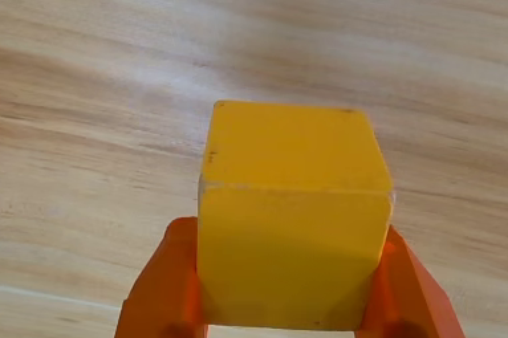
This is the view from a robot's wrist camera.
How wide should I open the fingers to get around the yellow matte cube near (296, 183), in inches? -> Close to 1.6 in.
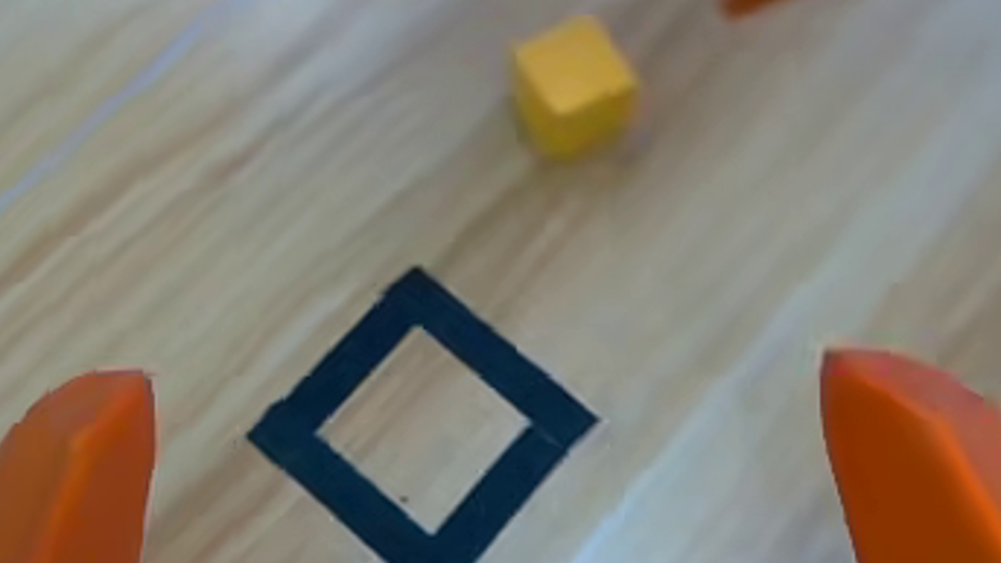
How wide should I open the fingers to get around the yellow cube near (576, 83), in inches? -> Close to 1.9 in.
